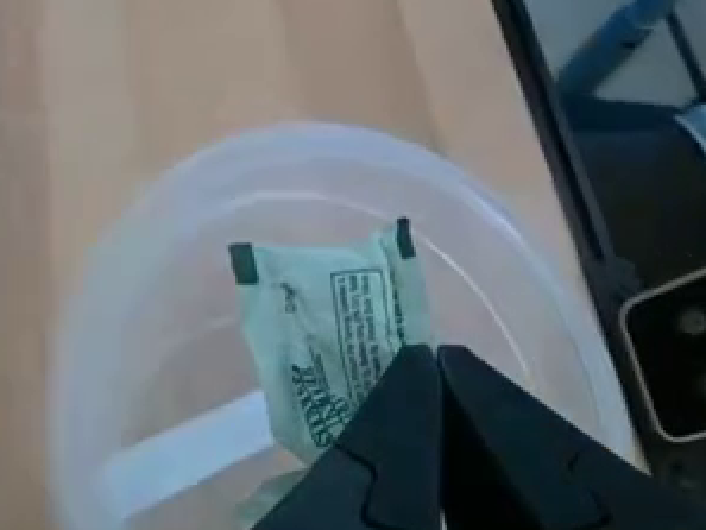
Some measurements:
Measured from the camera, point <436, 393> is 8.9cm away.
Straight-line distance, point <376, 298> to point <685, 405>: 13.8cm.
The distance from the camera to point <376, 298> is 11.4cm.
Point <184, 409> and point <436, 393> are 8.6cm apart.
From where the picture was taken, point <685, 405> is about 21.4cm away.
